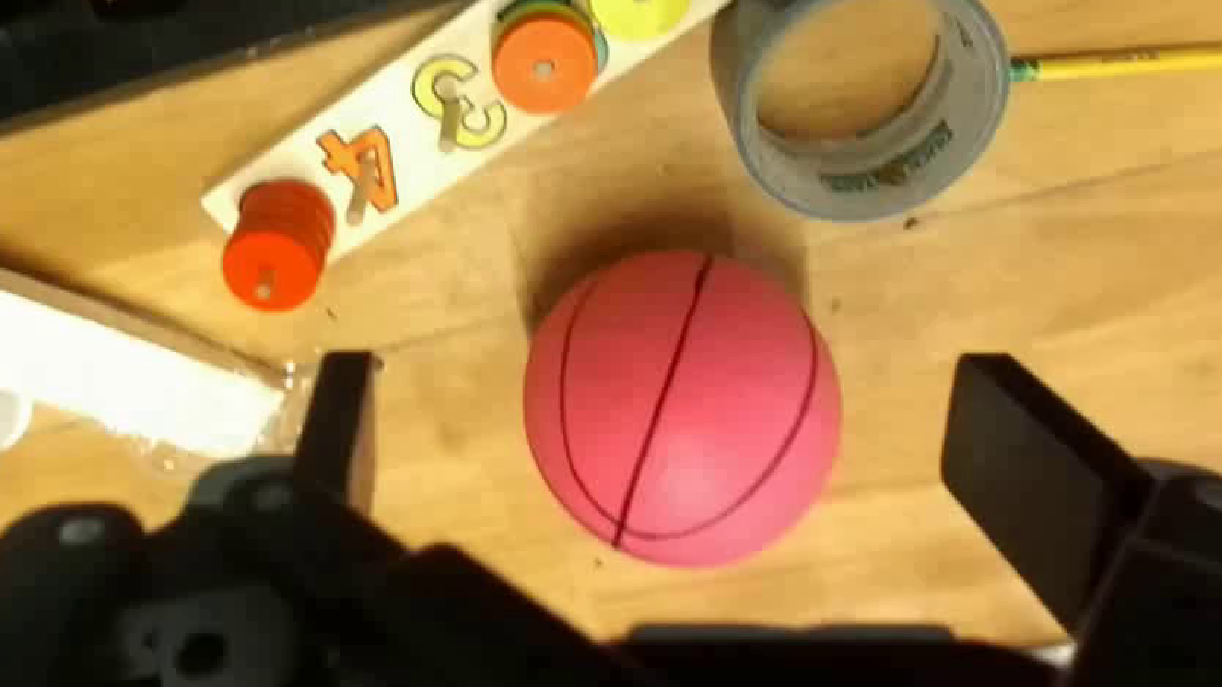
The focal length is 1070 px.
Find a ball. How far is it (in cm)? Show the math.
Location: (682, 412)
Endpoints: (682, 251), (682, 569)
Span in the image = 569 - 251 = 318 px
Physical span ≈ 11.5 cm
Depth = focal length × physical span / span in the image = 1070 × 11.5 / 318 = 38.7 cm
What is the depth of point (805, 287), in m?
0.458
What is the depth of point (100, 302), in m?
0.473
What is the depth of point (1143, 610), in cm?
9.1
